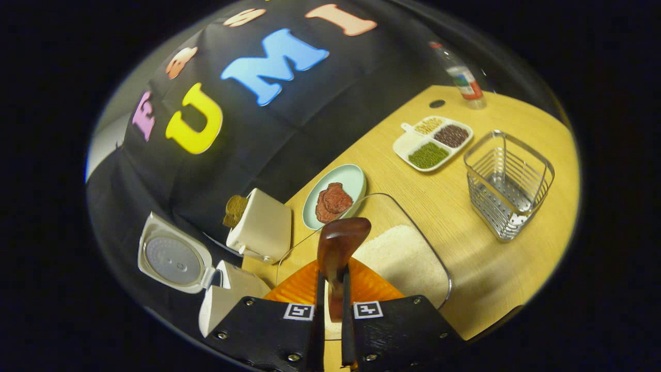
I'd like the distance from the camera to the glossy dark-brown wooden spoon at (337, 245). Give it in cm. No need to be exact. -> 9
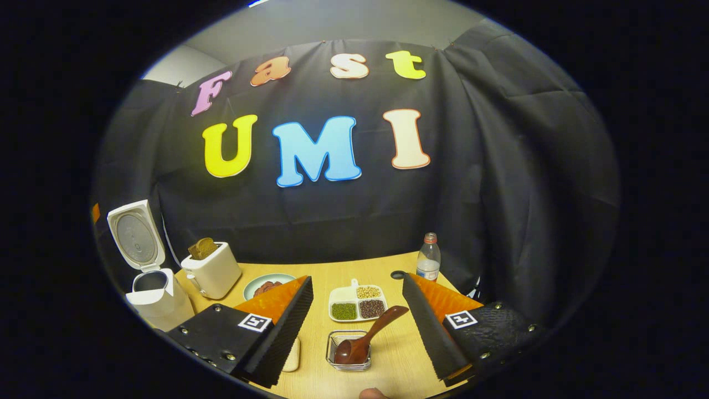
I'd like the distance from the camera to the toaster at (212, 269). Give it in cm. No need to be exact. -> 39
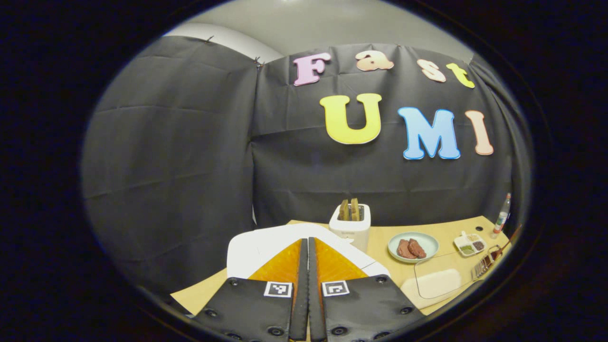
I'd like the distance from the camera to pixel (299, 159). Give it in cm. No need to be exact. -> 89
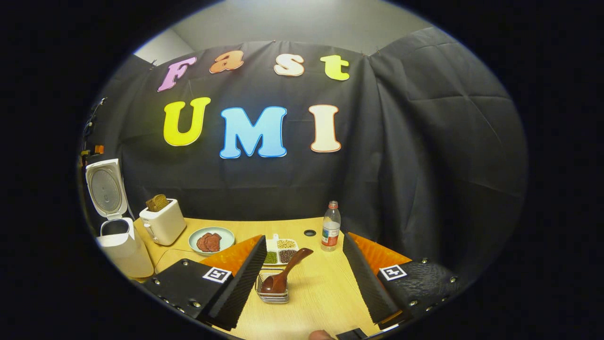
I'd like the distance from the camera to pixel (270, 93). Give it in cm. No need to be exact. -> 77
